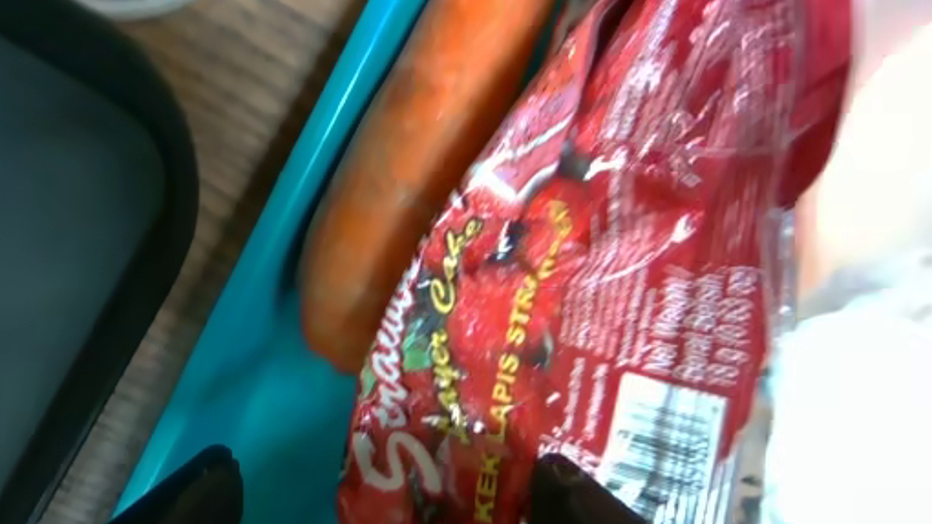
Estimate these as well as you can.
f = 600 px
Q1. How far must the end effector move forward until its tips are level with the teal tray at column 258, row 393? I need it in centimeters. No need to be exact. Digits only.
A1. 3

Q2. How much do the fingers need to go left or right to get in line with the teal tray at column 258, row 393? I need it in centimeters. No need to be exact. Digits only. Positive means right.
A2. -3

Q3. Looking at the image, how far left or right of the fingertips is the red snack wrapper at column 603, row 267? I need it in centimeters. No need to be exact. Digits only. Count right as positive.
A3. +4

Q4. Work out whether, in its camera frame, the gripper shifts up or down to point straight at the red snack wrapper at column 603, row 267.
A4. up

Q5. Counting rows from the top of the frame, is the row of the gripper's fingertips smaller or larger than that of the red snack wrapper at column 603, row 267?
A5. larger

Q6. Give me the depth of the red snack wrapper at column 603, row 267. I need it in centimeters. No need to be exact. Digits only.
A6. 11

